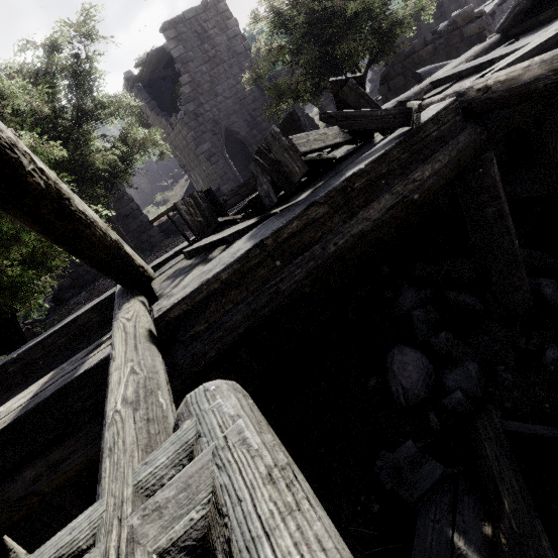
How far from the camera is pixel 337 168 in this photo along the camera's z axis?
182 inches

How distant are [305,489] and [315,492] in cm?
473

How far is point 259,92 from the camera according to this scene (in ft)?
63.6

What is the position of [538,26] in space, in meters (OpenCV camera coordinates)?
(5.21, -5.09, 6.54)

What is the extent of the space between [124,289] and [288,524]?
164 inches

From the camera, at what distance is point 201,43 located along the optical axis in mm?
17516

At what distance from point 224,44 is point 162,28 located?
333 centimetres

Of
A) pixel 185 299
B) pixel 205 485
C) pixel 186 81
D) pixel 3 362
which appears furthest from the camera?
pixel 186 81

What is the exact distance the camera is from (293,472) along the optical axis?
106 cm

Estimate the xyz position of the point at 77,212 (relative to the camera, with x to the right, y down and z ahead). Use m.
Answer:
(-1.73, -0.57, 2.73)

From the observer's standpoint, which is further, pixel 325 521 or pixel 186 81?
pixel 186 81

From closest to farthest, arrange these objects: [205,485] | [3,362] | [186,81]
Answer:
[205,485] < [3,362] < [186,81]

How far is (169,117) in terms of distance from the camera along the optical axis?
19.7m

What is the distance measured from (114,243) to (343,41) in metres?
12.8

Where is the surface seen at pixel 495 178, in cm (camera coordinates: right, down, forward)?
(297, -139, 446)

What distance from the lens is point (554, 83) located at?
10.7 feet

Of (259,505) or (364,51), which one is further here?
(364,51)

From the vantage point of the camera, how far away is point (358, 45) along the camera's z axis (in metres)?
13.0

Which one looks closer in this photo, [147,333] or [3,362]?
[147,333]

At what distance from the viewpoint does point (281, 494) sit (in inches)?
36.9

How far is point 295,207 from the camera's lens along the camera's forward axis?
341 cm

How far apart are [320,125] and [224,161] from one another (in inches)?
857

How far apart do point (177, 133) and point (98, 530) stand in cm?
2157
